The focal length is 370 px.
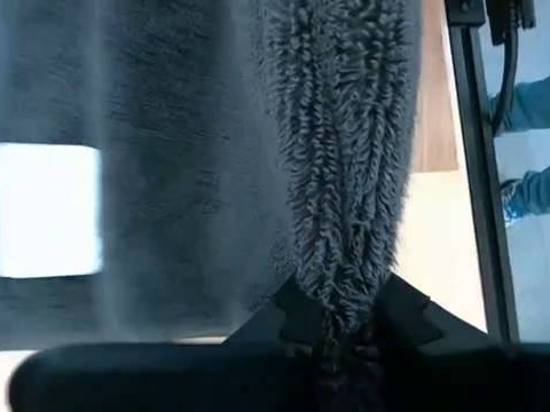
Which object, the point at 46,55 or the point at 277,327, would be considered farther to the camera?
the point at 46,55

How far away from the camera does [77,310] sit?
16.2 centimetres

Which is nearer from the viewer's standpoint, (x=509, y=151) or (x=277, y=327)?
(x=277, y=327)

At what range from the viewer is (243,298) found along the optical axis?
0.156 meters

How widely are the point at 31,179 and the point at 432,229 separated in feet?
0.654

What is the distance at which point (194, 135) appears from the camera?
16.1 cm

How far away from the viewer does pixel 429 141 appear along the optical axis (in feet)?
0.678

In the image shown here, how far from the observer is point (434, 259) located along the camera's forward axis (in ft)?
0.670

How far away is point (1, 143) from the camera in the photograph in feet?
0.550

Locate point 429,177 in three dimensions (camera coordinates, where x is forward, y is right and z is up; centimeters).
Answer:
(20.7, 8.9, 1.6)

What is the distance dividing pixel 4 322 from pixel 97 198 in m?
0.064

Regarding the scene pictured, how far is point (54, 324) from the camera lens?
0.162 m

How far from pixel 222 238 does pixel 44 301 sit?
80 mm

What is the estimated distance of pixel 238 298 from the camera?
156 millimetres

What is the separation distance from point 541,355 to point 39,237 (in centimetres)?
18.2

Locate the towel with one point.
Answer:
(337, 172)

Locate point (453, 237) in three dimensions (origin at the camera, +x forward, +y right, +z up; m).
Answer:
(0.205, 0.103, -0.018)

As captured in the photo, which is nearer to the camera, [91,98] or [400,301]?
[400,301]
